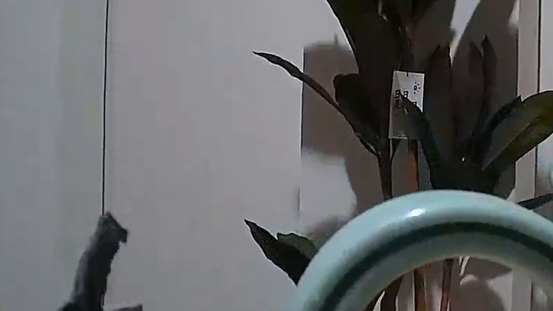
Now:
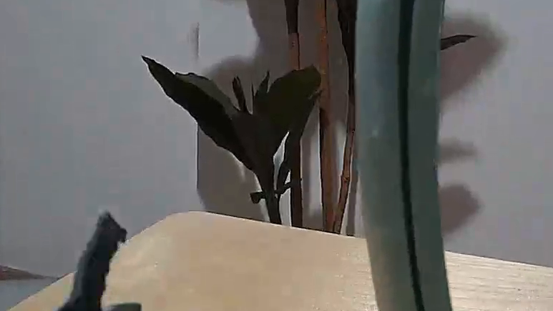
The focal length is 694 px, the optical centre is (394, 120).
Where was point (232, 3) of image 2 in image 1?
[331, 165]
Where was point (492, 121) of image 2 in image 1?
out of view
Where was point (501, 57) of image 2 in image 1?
out of view
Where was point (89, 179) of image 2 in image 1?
out of view
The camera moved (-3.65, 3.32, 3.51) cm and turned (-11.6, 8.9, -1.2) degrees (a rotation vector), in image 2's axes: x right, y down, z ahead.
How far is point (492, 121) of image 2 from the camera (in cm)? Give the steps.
Match in image 1: out of view, so can't triangulate
Estimated depth ≈ 158.0 cm
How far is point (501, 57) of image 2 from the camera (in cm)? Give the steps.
Match in image 1: out of view, so can't triangulate
Estimated depth ≈ 155.3 cm
